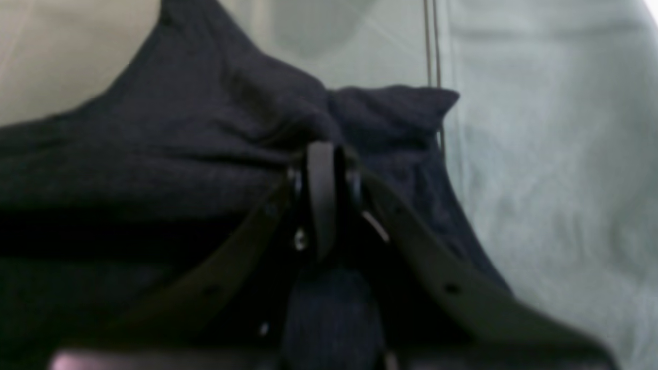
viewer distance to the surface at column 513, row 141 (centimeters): 18.5
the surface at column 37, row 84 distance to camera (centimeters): 23.7
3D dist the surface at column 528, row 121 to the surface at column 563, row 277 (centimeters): 9.8
